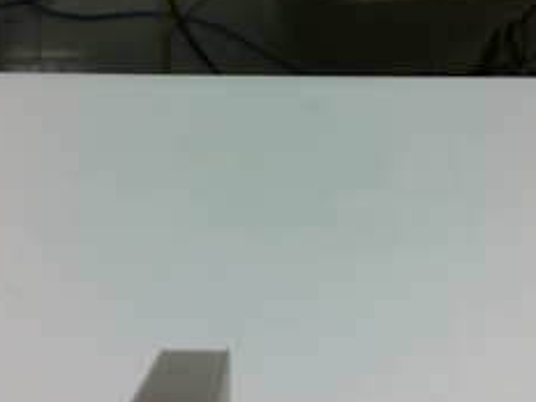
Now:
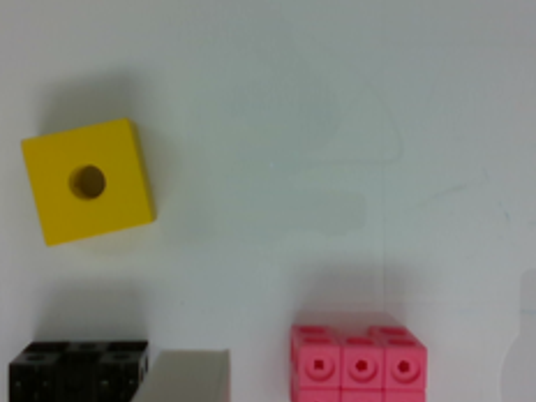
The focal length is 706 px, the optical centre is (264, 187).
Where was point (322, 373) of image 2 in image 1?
out of view
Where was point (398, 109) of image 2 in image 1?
out of view
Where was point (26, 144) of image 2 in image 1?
out of view
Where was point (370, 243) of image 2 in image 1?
out of view
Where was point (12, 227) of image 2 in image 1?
out of view
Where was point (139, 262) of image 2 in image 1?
out of view
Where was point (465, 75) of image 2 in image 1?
out of view
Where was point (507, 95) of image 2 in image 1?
out of view
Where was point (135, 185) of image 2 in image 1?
out of view
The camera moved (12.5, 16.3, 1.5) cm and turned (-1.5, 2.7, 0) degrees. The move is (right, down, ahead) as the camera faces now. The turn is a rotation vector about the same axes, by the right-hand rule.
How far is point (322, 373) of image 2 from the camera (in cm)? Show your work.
Same point in image 1: out of view, so can't triangulate
Estimated depth ≈ 32.3 cm
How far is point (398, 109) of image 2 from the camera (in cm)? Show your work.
Same point in image 1: out of view, so can't triangulate
Estimated depth ≈ 35.9 cm
